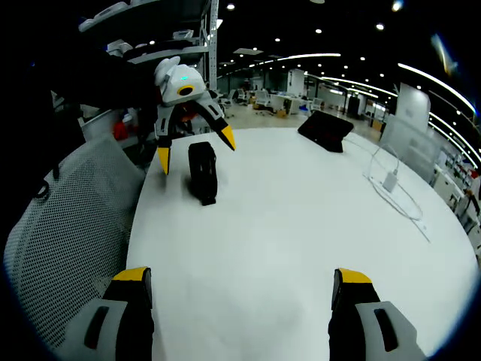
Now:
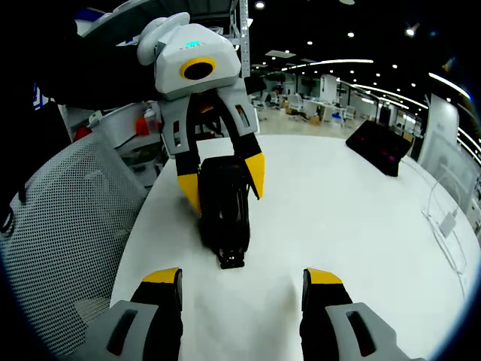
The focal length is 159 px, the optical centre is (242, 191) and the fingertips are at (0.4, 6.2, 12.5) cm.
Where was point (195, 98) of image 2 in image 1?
[178, 106]
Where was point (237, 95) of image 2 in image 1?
[207, 100]
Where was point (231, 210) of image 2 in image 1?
[209, 167]
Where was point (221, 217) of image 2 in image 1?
[201, 170]
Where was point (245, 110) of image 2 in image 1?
[214, 108]
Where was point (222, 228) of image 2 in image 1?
[202, 179]
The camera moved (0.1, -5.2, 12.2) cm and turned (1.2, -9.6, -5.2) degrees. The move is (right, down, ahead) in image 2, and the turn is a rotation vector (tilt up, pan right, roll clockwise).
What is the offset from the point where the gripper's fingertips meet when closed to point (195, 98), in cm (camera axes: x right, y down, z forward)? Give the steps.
Match in image 1: (178, 106)
Lens distortion: too large to triangulate
Depth: about 14.2 cm
Right of the camera: about -5.0 cm
Down from the camera: about -9.8 cm
Offset = (right, down, depth) - fingertips = (-5.0, -9.8, 14.2) - (0.4, 6.2, 12.5) = (-5.4, -16.0, 1.7) cm
Between the fingers? no
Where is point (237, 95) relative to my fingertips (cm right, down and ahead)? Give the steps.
Match in image 1: (207, 100)
Lens distortion: too large to triangulate
Depth: about 13.8 cm
Right of the camera: about -0.5 cm
Down from the camera: about -9.7 cm
Offset = (right, down, depth) - fingertips = (-0.5, -9.7, 13.8) - (0.4, 6.2, 12.5) = (-0.9, -15.9, 1.3) cm
Between the fingers? no
